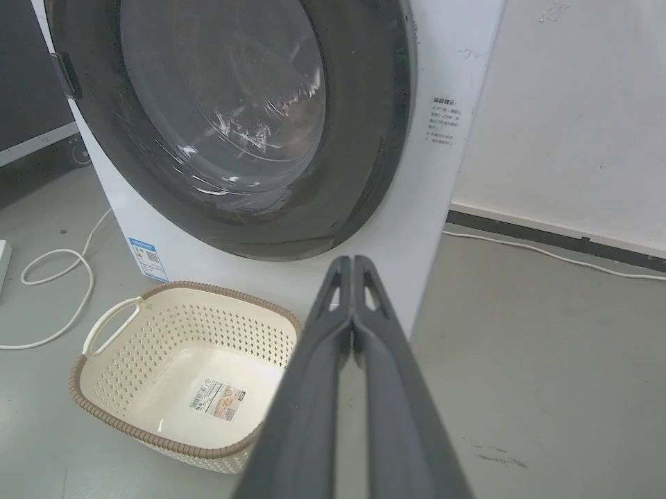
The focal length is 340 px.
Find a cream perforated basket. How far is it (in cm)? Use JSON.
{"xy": [177, 382], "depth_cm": 60.7}
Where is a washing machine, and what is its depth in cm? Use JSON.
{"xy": [272, 111], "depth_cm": 45.0}
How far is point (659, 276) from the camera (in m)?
0.87
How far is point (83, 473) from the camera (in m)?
0.49
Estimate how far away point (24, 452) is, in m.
0.51
